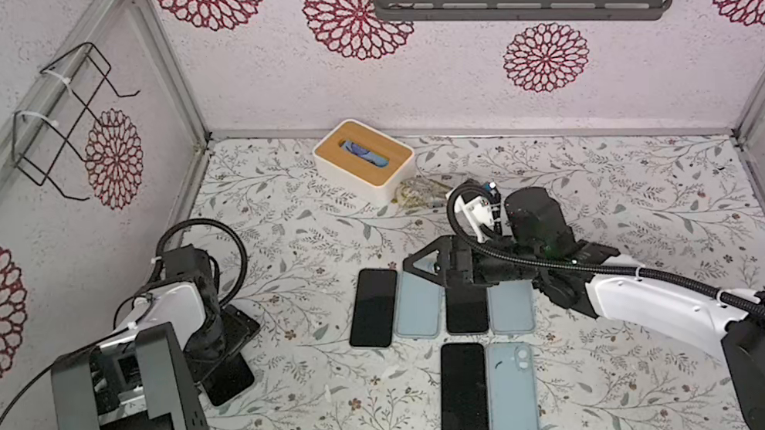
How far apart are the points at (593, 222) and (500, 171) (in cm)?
21.1
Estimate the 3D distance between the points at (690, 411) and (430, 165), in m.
0.641
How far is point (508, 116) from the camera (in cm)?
126.2
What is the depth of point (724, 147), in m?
1.228
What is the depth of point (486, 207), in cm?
79.7
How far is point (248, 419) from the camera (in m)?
0.861
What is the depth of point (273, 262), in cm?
103.7
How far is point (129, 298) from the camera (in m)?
0.634
